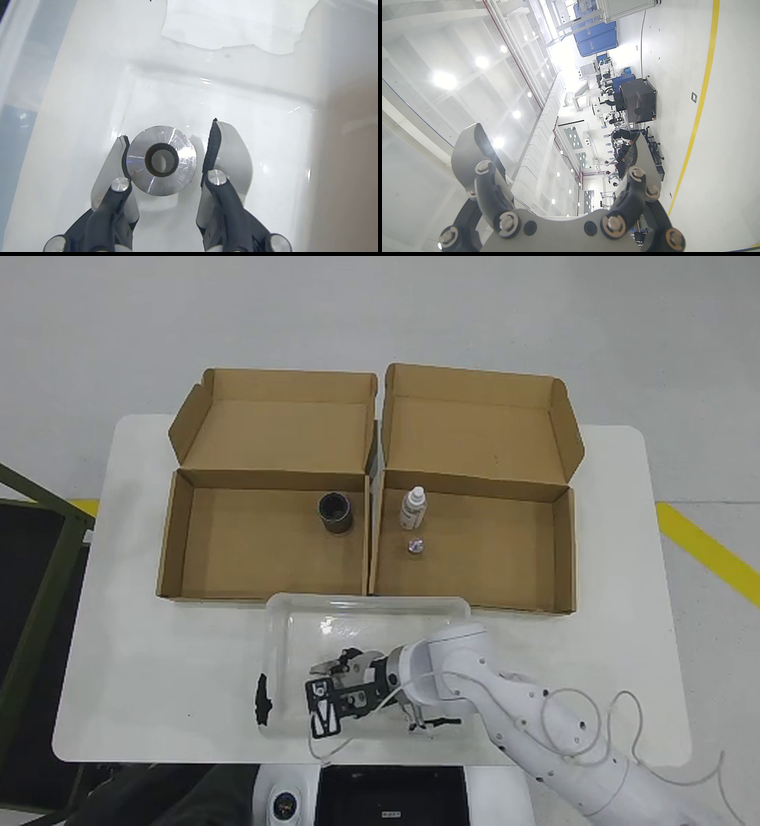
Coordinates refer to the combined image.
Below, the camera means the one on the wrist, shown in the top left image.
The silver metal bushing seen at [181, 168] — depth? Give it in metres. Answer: Roughly 0.100 metres from the viewpoint.
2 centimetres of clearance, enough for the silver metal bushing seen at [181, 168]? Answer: No
